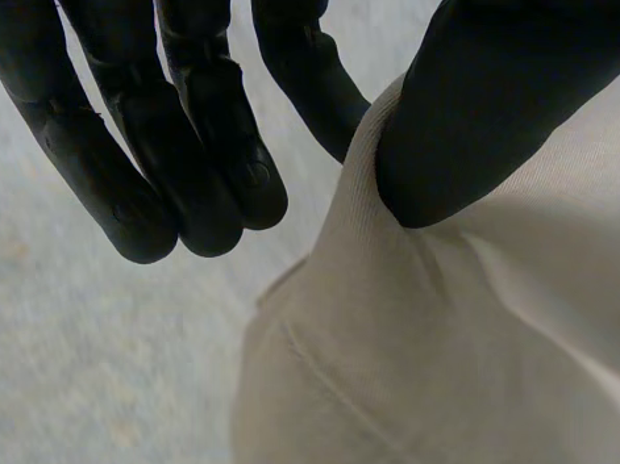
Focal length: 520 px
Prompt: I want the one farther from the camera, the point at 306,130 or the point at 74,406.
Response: The point at 306,130 lies farther out.

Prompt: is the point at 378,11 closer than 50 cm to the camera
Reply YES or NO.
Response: NO

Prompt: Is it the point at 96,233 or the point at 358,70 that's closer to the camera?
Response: The point at 96,233 is nearer.

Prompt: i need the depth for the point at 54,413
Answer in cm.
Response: Depth: 59.2 cm.

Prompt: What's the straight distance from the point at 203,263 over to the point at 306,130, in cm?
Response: 23.6 cm or so.

